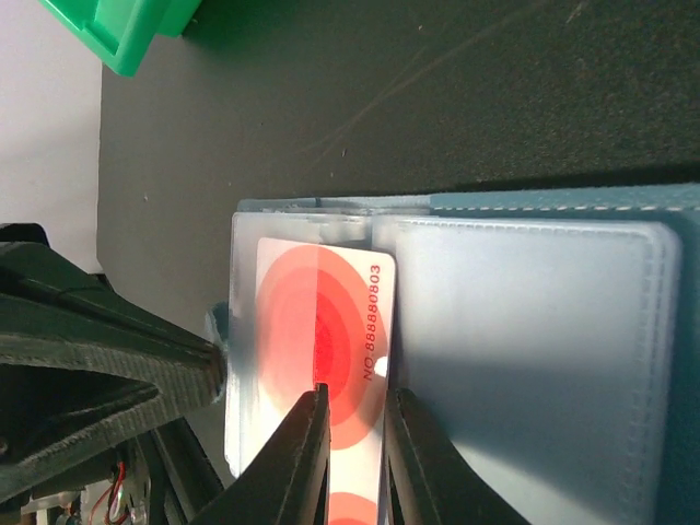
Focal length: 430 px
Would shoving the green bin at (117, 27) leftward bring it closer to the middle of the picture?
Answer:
no
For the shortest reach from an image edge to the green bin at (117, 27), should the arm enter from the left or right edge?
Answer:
left
